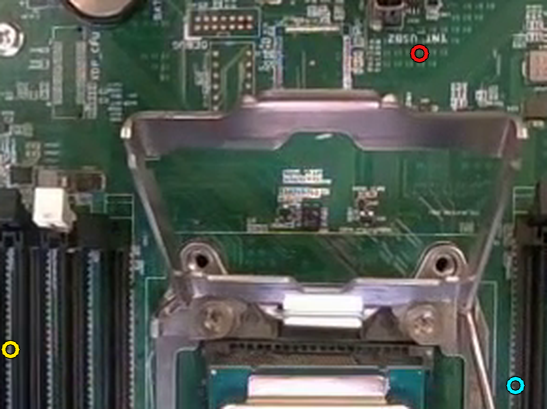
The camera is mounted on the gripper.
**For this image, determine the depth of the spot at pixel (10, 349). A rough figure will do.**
17 cm

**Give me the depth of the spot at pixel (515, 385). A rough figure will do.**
16 cm

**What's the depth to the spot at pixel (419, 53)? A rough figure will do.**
17 cm

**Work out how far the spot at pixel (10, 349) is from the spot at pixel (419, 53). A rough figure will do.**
12 cm

